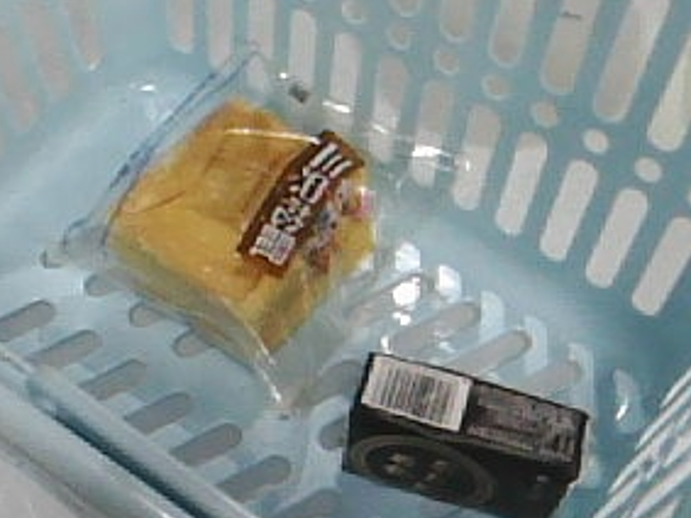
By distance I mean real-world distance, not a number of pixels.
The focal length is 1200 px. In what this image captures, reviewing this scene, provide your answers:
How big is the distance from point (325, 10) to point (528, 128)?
0.083m

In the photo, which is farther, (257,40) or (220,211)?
(257,40)

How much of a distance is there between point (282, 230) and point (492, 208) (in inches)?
3.26

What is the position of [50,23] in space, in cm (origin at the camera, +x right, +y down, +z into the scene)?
(-11.0, -8.8, 45.2)

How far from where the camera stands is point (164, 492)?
0.230 meters

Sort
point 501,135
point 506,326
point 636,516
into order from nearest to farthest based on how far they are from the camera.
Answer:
point 636,516 < point 501,135 < point 506,326

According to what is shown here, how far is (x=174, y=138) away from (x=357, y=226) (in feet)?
0.318

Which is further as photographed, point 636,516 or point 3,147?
point 3,147

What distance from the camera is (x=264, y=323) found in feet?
1.354

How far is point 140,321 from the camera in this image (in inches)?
17.81

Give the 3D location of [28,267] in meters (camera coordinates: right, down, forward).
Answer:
(-0.123, 0.003, 0.462)

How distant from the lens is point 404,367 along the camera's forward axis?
0.385m

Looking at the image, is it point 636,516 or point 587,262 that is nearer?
point 636,516

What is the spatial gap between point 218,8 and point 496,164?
0.405 ft

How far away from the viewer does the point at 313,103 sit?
468mm

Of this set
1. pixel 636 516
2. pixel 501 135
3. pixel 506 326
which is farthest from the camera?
pixel 506 326

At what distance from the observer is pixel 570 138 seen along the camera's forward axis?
401 millimetres

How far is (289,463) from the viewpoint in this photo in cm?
42.4

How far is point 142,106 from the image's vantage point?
1.653ft

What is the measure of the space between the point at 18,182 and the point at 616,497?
0.257 metres

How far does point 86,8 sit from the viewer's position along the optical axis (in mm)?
464

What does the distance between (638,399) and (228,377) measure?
0.495 ft

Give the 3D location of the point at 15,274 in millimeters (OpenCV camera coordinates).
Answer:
(-127, 6, 459)
